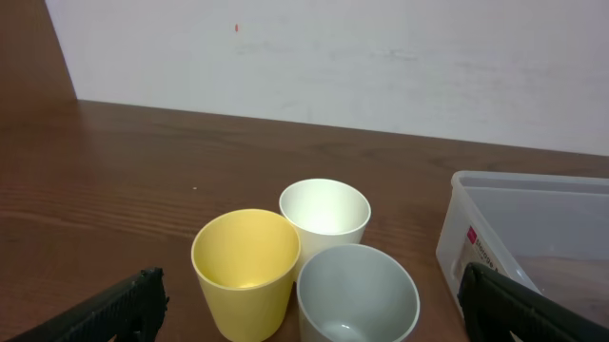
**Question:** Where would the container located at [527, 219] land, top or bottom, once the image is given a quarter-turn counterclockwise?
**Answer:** Top.

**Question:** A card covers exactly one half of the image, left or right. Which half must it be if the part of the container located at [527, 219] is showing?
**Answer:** Left.

